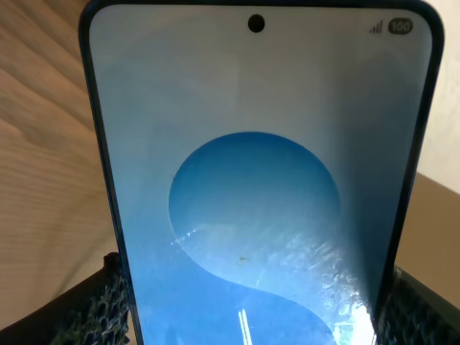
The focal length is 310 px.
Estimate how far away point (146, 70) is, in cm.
7.0
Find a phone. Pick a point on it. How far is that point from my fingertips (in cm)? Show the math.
Where the fingertips would meet: at (257, 282), depth ≈ 9.5 cm
Phone: at (261, 96), depth ≈ 7.1 cm
Forward = object depth - fingertip depth = 7.1 - 9.5 = -2.4 cm
Right of the fingertips ≈ 0.1 cm
Down from the fingertips ≈ -5.1 cm
Total distance = √(forward² + right² + down²) = √((-2.4)² + 0.1² + (-5.1)²) = 5.6 cm
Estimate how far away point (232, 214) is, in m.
0.08
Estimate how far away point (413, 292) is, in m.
0.08
